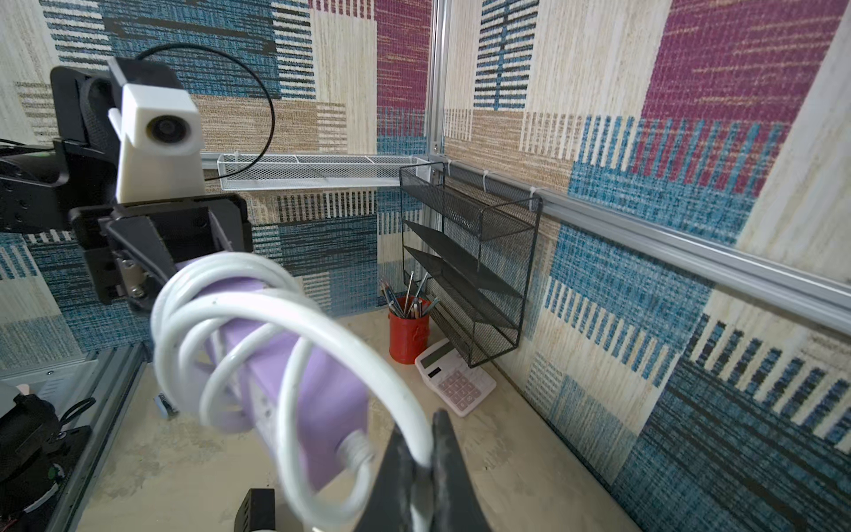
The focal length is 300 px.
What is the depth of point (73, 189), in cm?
25.3
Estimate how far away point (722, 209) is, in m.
0.32
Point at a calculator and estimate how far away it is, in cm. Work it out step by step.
Pixel: (462, 385)
Endpoints: (426, 349), (480, 401)
Apparent span = sqrt((480 - 426)^2 + (401 - 349)^2) = 75 px
Physical span ≈ 14.9 cm
Distance from the camera = focal length * physical span / apparent span = 300 * 14.9 / 75 = 59.6 cm
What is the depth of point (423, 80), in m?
0.75
